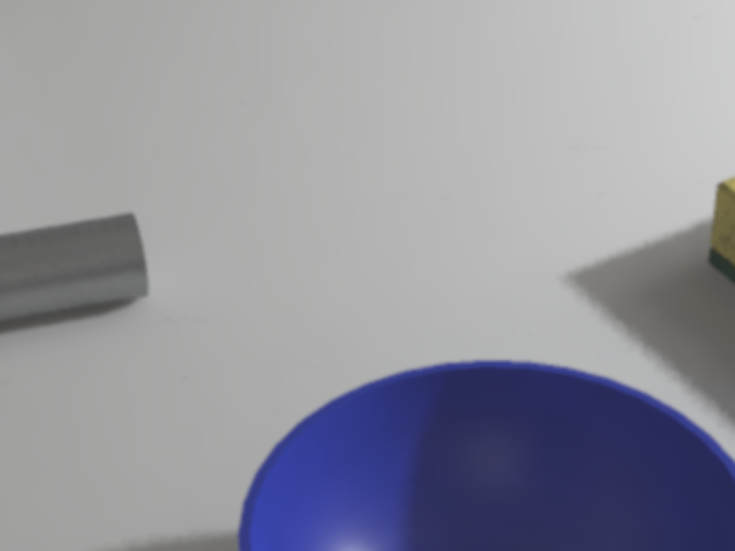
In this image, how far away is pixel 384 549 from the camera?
54.6 cm

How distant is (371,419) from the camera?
0.548 meters

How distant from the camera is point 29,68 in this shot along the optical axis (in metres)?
0.761

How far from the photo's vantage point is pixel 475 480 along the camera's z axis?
1.828 ft
